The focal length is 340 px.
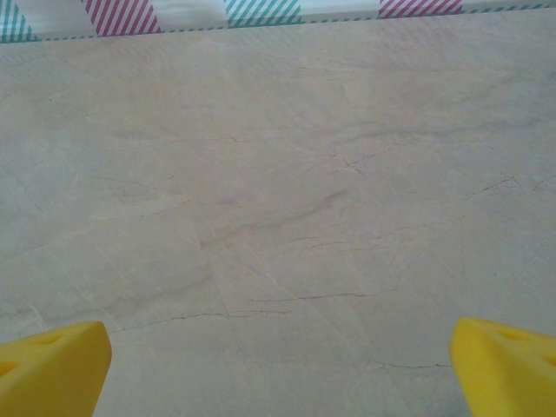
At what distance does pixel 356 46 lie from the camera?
0.33m

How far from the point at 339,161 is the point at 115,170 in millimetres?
162

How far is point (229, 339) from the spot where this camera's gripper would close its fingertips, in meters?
0.08

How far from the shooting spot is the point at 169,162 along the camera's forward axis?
248mm

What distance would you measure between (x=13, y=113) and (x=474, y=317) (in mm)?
399

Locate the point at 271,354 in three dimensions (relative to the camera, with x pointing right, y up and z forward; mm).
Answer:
(-1, -67, 156)

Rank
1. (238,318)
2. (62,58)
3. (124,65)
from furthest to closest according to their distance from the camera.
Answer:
(62,58) > (124,65) > (238,318)

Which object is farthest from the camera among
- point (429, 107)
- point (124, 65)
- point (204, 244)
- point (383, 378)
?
point (124, 65)

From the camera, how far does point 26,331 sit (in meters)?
0.18

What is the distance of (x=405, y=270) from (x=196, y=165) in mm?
154

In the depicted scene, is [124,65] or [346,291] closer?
[346,291]

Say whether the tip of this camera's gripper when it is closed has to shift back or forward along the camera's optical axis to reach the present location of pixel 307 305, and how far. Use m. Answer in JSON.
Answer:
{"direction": "forward", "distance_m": 0.077}

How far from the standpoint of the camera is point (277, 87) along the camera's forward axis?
29.6 cm

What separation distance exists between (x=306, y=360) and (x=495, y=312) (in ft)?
0.30

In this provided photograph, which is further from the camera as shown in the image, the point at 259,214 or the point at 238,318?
the point at 259,214

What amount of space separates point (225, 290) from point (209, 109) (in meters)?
0.17

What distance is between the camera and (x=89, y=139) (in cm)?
27.8

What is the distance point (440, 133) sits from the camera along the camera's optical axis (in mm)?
238

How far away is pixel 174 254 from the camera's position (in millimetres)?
197

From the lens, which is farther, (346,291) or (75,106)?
(75,106)

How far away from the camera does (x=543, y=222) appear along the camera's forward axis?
18.5cm

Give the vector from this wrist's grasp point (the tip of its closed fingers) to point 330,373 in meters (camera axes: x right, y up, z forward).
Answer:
(0.023, -0.037, 0.056)

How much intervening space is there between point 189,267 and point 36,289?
8.8cm

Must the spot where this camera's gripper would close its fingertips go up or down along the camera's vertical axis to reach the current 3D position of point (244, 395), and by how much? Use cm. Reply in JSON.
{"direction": "down", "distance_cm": 4.5}

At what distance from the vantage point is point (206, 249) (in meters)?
0.20

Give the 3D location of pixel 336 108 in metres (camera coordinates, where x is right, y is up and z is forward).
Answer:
(0.050, 0.080, 0.269)

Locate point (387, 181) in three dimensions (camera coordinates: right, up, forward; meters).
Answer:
(0.072, 0.018, 0.215)
